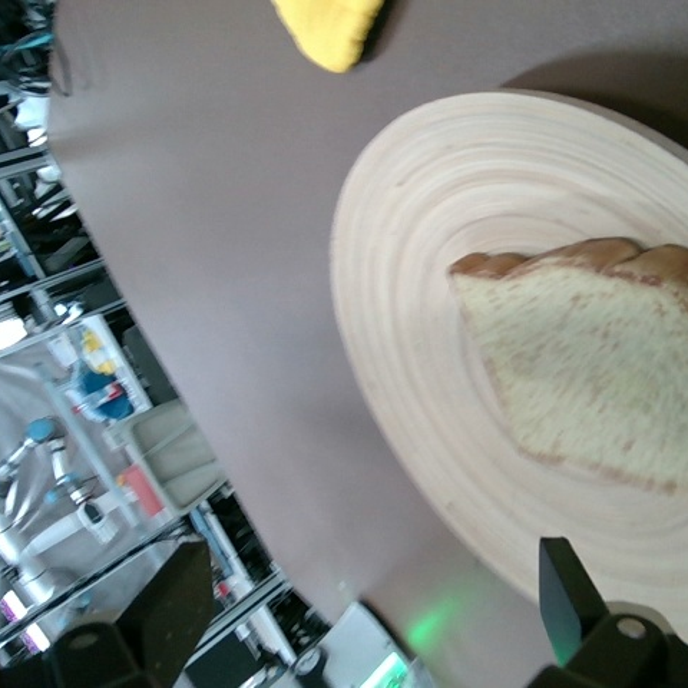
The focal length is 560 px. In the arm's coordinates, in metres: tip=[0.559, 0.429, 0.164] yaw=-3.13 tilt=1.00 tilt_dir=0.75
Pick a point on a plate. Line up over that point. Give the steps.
Plate: at (505, 171)
Going straight down, the gripper lands at: (605, 365)
Offset right in the image: about -0.070 m
Offset up in the image: about 0.055 m
Image right, in the arm's axes = (cos(yaw), sin(yaw)) = (cos(-3.13), sin(-3.13)) = (-1.000, -0.012)
Image up, in the arm's axes = (-sin(yaw), cos(yaw)) = (0.012, -1.000)
Move = offset right * image right + offset up * image up = -0.070 * (-1.000, -0.012) + 0.055 * (0.012, -1.000) = (0.071, -0.054) m
Target = tip + move = (0.559, 0.429) + (0.071, -0.054) = (0.630, 0.375) m
Distance to move = sqrt(0.071^2 + (-0.054)^2) = 0.089 m
Lined up before moving (within 0.02 m)? 0.089 >= 0.02, so no
